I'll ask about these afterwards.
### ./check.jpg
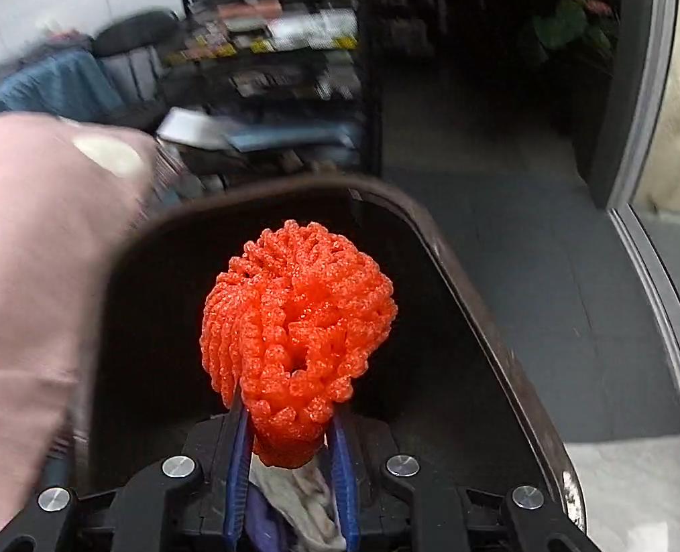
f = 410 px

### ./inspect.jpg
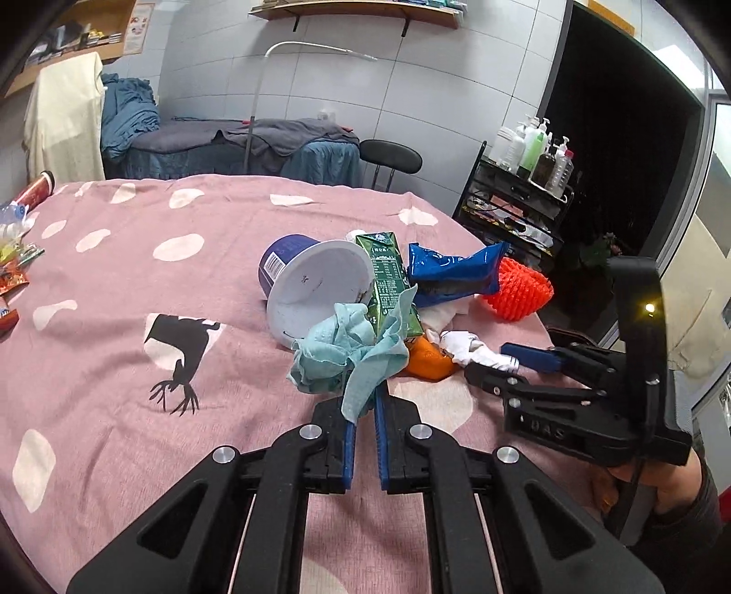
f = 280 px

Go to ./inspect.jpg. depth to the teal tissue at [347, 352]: 11.5 cm
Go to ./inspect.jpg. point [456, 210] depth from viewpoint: 78.4 cm
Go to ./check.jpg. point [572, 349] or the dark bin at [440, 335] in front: the dark bin at [440, 335]
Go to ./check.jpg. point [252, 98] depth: 58.7 cm
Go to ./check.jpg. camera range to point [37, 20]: 100.9 cm
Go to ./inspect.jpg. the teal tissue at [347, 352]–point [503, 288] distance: 22.4 cm
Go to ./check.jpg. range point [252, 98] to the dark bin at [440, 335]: 50.4 cm
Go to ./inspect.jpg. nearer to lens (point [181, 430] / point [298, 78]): point [181, 430]
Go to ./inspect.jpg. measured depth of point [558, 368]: 18.5 cm
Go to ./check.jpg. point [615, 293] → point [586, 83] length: 102.0 cm
